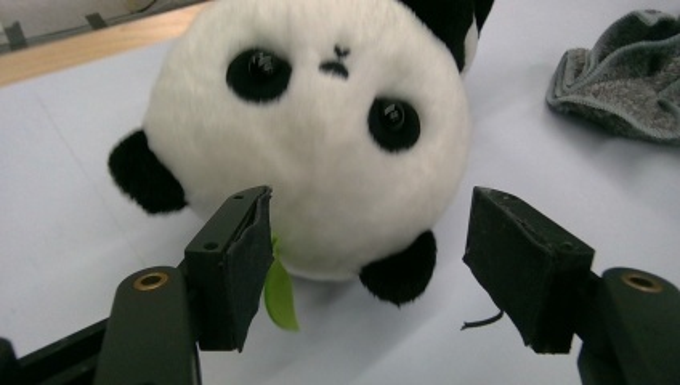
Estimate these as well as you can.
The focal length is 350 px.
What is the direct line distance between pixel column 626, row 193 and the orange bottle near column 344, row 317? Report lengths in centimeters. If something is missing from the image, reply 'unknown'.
unknown
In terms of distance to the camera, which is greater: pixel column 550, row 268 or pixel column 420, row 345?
Pixel column 420, row 345 is further away.
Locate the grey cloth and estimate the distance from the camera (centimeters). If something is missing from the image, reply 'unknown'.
column 626, row 77, 23.6 centimeters
